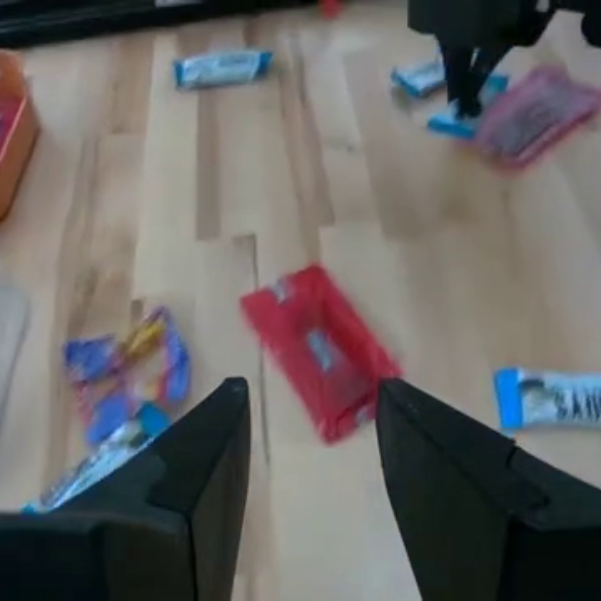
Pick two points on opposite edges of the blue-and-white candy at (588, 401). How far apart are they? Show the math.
Real span ≈ 3.0 cm
Opposite edges: (588, 373), (588, 427)
Span in the image = 427 − 373 = 54 px
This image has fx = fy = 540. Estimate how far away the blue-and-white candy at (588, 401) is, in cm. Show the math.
Distance from the camera = focal length × real span ÷ span in the image = 540 × 3.0 ÷ 54 = 30.0 cm
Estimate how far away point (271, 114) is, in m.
0.452
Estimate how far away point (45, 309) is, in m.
0.372
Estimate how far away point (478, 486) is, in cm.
6.5
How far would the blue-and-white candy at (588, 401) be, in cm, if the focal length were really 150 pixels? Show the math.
Distance from the camera = focal length × real span ÷ span in the image = 150 × 3.0 ÷ 54 = 8.3 cm
